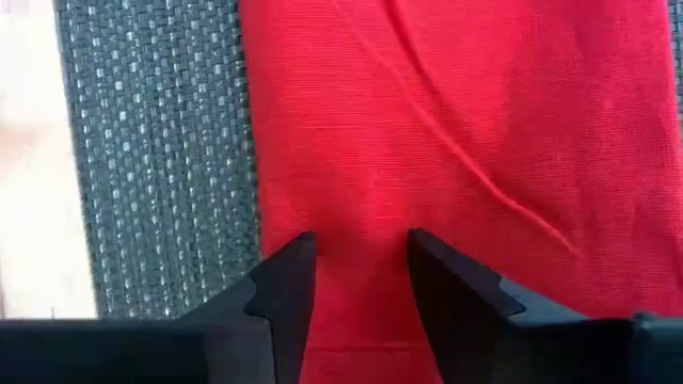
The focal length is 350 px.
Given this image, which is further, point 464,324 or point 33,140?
point 33,140

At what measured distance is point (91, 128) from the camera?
0.374 feet

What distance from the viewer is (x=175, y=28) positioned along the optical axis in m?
0.11

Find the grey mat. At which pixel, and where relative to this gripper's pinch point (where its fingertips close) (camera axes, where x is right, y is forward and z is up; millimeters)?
[160,149], offset (-69, 3, 33)

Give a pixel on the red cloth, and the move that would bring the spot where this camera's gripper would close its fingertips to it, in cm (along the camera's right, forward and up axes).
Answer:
(459,139), offset (2.6, -0.4, 3.5)

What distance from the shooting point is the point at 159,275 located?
11.5 centimetres

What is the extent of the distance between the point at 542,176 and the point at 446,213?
1.20 inches

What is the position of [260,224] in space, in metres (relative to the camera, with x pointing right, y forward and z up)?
(-0.025, 0.111, -0.010)

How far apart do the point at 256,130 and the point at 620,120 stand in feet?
0.35

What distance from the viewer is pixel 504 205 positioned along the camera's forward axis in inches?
4.13

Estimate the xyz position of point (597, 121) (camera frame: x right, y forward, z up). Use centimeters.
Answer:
(7.6, 10.1, 2.1)

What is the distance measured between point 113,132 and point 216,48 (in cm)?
4.4

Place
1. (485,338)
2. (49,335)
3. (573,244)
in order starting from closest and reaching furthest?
1. (49,335)
2. (485,338)
3. (573,244)

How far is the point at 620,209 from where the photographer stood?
102 mm

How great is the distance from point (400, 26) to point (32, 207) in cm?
13.8

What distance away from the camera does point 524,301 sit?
0.208ft

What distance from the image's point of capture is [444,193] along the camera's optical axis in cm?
10.6

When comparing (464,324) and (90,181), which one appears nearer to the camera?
(464,324)

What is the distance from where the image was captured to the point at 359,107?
0.11 meters
